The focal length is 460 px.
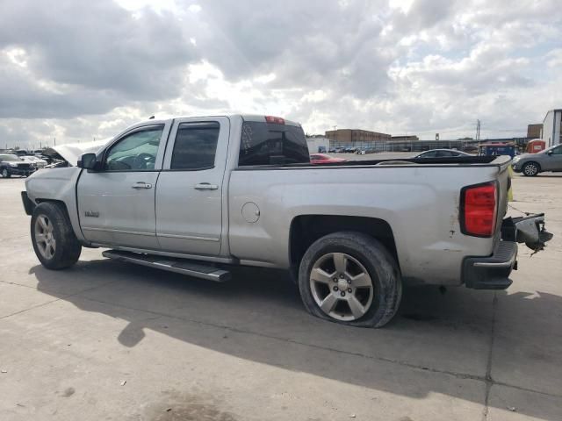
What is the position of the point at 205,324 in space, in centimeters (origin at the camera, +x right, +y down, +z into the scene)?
(-67, 101, 401)

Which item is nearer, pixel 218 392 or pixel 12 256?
pixel 218 392

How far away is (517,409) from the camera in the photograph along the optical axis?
2.65 meters

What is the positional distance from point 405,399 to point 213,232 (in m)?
2.42

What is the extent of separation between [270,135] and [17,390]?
3284mm

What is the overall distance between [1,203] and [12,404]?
13.6 m

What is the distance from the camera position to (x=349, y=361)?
10.7 ft

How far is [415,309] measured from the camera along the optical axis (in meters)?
4.34

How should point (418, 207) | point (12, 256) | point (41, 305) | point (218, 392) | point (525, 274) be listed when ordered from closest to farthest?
point (218, 392) → point (418, 207) → point (41, 305) → point (525, 274) → point (12, 256)

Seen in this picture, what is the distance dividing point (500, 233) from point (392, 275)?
1.18m

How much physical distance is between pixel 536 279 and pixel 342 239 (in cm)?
293

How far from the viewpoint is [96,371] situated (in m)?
3.18

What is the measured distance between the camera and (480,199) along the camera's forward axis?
128 inches

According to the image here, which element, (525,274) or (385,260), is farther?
(525,274)

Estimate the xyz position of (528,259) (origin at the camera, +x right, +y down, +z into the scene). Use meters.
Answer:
(3.39, 0.67, 6.25)

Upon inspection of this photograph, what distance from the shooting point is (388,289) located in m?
3.64

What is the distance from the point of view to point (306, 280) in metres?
4.04

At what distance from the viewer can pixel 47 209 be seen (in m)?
5.78

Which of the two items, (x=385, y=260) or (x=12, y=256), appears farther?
(x=12, y=256)

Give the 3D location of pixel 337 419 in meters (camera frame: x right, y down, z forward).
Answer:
(0.32, 1.19, 2.58)

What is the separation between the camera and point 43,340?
3.70 metres

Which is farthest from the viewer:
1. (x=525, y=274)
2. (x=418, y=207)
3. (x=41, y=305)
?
(x=525, y=274)

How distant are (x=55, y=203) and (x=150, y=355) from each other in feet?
11.1
